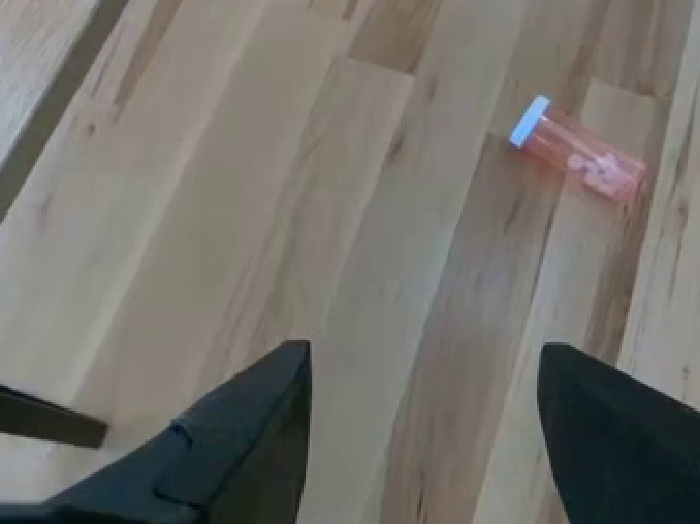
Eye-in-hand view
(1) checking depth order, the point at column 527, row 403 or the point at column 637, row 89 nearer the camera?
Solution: the point at column 527, row 403
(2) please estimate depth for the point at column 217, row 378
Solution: 29.2 cm
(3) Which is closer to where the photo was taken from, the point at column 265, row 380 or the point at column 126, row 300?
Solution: the point at column 265, row 380
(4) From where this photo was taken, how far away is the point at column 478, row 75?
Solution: 34.5 cm
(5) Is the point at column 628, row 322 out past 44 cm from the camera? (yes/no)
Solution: no
